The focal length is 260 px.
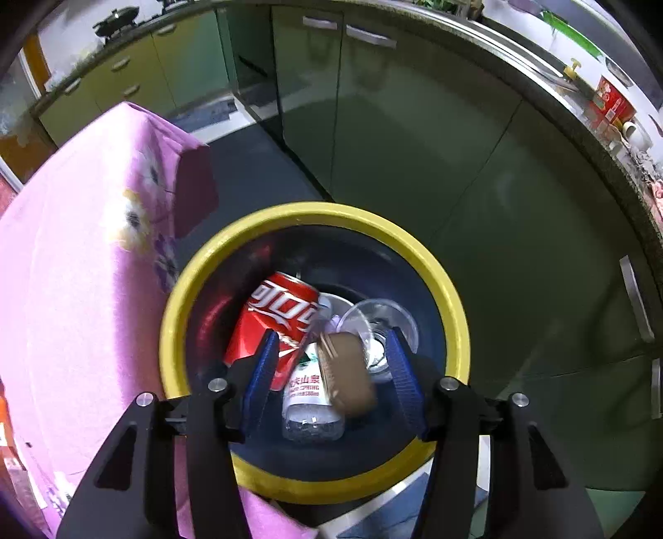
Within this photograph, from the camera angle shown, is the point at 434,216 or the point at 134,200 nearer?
the point at 134,200

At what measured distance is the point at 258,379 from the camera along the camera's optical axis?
8.2cm

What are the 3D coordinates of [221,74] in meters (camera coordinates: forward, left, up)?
(1.198, 0.711, 1.324)

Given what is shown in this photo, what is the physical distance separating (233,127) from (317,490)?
157.7 cm

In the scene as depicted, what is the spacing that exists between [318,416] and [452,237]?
0.424m

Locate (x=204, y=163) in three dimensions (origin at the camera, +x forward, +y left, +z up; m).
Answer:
(0.381, 0.218, 0.194)

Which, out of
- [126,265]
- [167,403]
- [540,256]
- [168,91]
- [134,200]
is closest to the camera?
[167,403]

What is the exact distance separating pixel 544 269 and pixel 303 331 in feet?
1.218

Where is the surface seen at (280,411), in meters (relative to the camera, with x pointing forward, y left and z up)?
(0.231, 0.049, -0.139)

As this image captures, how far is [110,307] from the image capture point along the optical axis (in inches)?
4.85

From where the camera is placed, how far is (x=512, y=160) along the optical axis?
0.864 feet

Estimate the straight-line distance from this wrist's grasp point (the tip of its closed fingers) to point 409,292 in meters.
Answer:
0.115

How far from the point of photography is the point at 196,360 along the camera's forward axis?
0.600 ft

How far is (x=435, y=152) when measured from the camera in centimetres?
39.2

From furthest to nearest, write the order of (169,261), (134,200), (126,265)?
(169,261) > (134,200) > (126,265)

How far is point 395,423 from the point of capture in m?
0.190

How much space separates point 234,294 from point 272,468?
0.520ft

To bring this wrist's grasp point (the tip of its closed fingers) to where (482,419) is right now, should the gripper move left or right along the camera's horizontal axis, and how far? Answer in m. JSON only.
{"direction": "right", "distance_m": 0.048}

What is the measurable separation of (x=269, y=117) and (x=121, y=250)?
115.2cm

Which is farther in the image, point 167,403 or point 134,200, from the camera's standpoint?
point 134,200

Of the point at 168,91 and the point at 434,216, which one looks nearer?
the point at 434,216

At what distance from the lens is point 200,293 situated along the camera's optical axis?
19.0 centimetres

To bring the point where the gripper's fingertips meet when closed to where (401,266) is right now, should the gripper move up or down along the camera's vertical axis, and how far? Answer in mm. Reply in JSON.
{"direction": "up", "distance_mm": 43}

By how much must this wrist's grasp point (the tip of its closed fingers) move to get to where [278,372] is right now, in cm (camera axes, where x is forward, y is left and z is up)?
(9.3, 4.8, -5.5)

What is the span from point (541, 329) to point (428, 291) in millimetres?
351

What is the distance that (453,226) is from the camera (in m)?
0.455

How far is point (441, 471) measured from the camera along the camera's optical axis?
0.137ft
